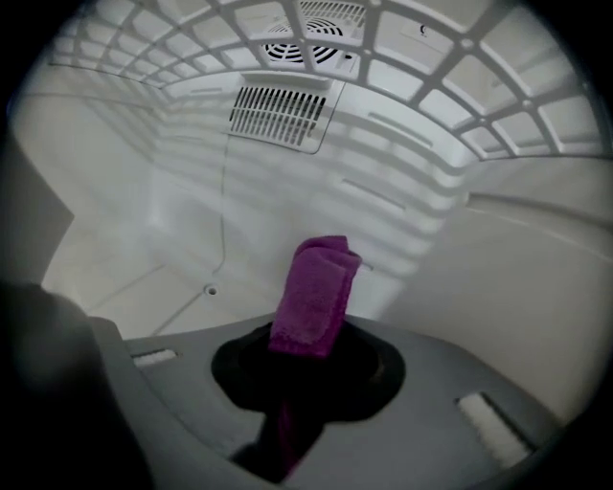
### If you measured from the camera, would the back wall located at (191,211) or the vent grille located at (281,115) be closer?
The vent grille

